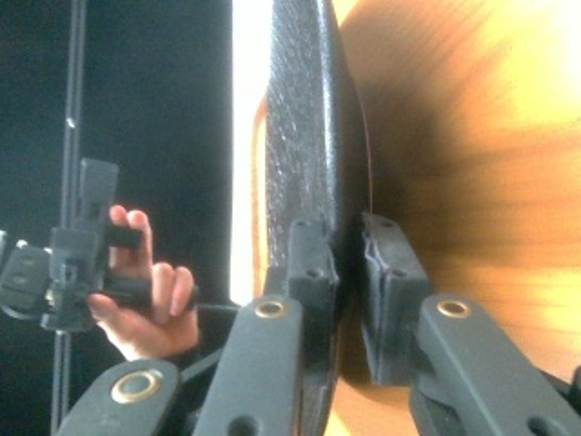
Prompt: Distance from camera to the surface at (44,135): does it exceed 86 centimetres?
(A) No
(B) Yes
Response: B

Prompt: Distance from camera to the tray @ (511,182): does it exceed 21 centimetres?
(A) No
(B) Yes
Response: A

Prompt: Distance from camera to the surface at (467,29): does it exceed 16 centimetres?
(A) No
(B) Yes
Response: A

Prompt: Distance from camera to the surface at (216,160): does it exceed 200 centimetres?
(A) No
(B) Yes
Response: A

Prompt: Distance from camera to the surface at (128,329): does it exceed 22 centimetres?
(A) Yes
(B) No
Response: A

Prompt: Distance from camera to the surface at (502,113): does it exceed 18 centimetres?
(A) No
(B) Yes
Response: A

